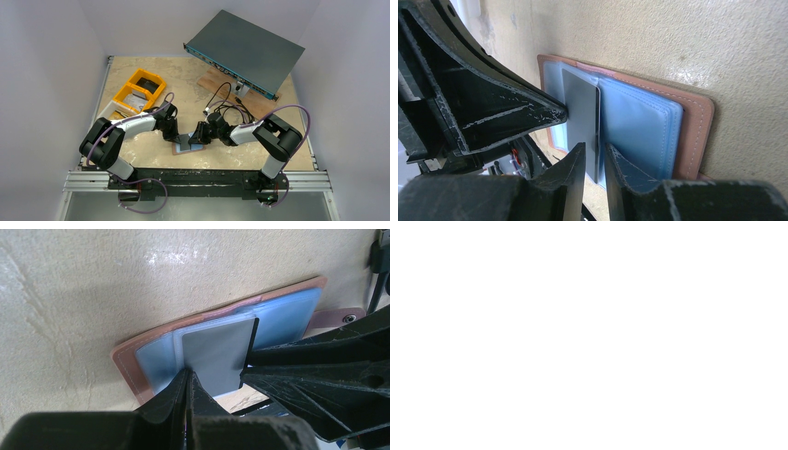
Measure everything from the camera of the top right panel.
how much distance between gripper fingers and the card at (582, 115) approximately 2.8 cm
